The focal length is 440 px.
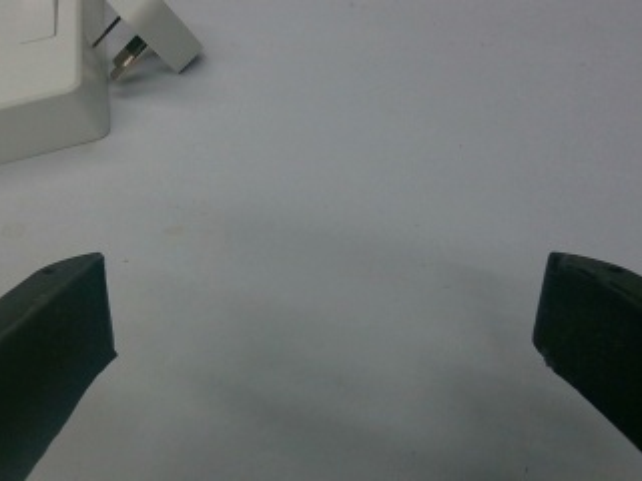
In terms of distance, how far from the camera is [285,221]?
0.143 m

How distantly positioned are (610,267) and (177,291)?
107 mm

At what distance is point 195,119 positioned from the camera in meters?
0.169

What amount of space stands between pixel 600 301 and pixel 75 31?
190 mm

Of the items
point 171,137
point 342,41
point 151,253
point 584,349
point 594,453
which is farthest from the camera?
point 342,41

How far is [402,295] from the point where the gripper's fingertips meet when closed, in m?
0.032

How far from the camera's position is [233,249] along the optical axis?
138 millimetres

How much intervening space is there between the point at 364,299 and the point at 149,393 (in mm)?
65

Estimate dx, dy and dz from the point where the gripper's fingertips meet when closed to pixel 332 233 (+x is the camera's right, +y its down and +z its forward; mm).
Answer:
(5, -9, 28)

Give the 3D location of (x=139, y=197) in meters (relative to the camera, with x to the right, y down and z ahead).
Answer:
(-0.064, -0.015, 0.149)

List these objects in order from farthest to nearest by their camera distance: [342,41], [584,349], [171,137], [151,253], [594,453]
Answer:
[342,41]
[171,137]
[151,253]
[594,453]
[584,349]

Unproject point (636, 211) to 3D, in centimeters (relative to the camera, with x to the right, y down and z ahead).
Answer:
(9.8, -0.9, 14.5)

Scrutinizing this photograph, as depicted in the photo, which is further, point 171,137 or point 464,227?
point 171,137

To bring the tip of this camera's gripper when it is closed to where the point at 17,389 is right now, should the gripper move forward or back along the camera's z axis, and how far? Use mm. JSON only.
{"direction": "back", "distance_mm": 53}

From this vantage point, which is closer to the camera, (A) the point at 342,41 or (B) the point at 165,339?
(B) the point at 165,339

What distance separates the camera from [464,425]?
0.366ft

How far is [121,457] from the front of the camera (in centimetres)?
10.6

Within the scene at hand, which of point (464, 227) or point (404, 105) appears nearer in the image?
point (464, 227)

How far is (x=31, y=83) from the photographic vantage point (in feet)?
0.480

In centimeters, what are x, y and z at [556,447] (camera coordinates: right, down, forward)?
(5.6, 5.0, 10.9)

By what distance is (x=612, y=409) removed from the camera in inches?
3.12

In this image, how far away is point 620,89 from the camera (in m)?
0.173

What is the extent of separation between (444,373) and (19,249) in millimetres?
140

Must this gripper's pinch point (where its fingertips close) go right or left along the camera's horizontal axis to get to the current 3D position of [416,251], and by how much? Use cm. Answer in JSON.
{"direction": "right", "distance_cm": 3.1}

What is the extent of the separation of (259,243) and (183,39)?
0.310 ft

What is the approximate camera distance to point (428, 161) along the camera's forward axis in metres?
0.156

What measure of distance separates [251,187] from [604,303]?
10.6 centimetres
